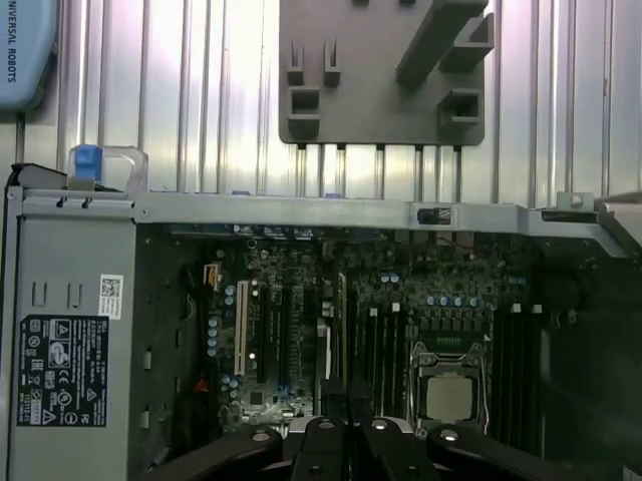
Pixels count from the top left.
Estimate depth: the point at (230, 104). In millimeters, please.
398 millimeters
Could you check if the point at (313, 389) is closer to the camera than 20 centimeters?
no
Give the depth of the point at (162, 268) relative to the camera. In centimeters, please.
27.2 centimeters
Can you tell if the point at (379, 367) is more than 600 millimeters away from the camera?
no
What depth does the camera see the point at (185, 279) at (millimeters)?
316 millimeters
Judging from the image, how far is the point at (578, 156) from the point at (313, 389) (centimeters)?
36.0 centimeters
